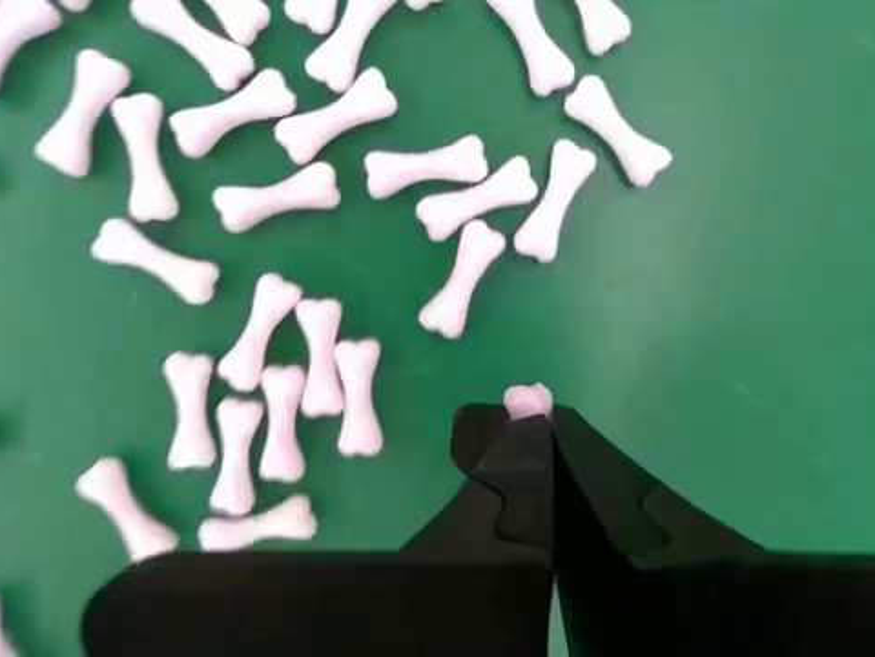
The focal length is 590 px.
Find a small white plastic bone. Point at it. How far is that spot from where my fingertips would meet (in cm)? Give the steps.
Where the fingertips would meet: pixel (546, 432), depth ≈ 10.9 cm
Small white plastic bone: pixel (307, 130), depth ≈ 12.2 cm
Ahead = object depth - fingertip depth = 12.2 - 10.9 = 1.3 cm
Right of the fingertips ≈ -4.8 cm
Down from the fingertips ≈ -6.0 cm
Total distance = √(ahead² + right² + down²) = √(1.3² + (-4.8)² + (-6.0)²) = 7.8 cm
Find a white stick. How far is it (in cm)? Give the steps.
Pixel: (443, 312)
Edges: (436, 333), (488, 229)
Size in the image = √((488 - 436)² + (333 - 229)²) = 116 px
Actual size ≈ 2.5 cm
Depth = focal length × actual size / size in the image = 590 × 2.5 / 116 = 12.7 cm
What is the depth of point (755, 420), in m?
0.138
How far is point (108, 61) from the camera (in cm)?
11.9
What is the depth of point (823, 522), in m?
0.142
